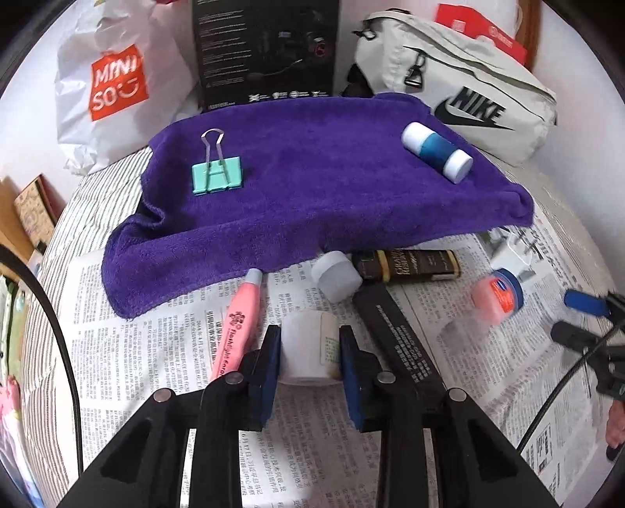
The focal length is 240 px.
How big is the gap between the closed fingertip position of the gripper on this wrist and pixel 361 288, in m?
0.040

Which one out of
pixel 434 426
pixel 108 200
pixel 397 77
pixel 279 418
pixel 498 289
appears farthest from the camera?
pixel 397 77

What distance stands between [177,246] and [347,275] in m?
0.094

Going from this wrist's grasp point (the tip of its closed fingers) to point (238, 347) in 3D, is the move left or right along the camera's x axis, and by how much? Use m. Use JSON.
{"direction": "left", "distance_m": 0.035}

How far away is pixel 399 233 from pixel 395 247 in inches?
0.48

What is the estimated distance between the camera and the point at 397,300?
0.141 meters

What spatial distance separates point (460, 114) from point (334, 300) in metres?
0.347

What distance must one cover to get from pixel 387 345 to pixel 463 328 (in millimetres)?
61

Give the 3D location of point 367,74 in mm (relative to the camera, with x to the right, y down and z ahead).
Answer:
(101, -338, 299)

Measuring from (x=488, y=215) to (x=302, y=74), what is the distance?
1.062ft

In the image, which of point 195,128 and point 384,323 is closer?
point 384,323

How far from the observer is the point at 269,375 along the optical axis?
8.2cm

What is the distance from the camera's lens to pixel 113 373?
0.105 meters

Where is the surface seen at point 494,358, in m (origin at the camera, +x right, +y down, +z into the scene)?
(0.122, 0.057, 0.115)

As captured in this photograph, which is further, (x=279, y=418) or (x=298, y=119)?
(x=298, y=119)

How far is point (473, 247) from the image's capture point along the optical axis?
0.167 meters

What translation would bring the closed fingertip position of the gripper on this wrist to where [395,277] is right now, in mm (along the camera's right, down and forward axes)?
(52, -31, 8)

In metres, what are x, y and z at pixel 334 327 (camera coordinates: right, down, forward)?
(0.012, 0.026, 0.108)

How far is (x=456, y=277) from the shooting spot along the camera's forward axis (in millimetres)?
145

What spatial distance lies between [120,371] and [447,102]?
0.466m

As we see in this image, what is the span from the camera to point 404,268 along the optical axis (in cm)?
14.1

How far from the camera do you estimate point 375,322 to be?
0.403 ft

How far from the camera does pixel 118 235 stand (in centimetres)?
11.5

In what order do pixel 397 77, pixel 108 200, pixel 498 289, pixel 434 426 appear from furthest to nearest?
pixel 397 77 > pixel 108 200 > pixel 498 289 > pixel 434 426

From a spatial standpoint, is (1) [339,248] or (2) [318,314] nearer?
(2) [318,314]

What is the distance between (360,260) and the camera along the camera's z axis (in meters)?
0.142

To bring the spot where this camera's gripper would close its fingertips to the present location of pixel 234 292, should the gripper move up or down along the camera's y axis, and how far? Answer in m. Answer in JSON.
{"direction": "up", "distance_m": 0.022}
